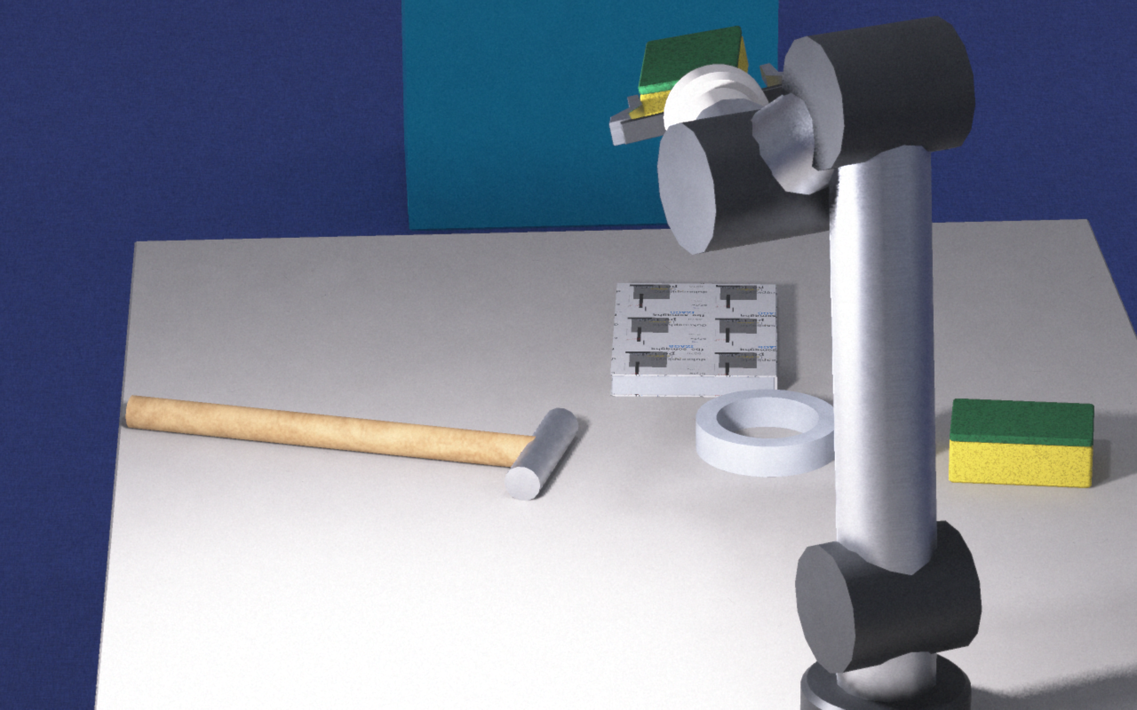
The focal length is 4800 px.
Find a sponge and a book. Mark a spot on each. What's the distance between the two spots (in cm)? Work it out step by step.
Sponge: at (1021, 443), depth ~ 347.4 cm
Book: at (694, 339), depth ~ 369.9 cm
Difference across the image ~ 24.4 cm
Depth difference = 369.9 - 347.4 = 22.5 cm
Total distance = sqrt(difference across the image**2 + depth difference**2) = sqrt(24.4**2 + 22.5**2) = 33.2 cm
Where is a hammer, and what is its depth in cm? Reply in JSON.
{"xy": [370, 436], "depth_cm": 353.1}
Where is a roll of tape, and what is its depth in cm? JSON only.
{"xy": [766, 451], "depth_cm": 349.8}
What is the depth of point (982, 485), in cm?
349.1
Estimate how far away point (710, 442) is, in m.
3.519
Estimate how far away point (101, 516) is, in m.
4.880
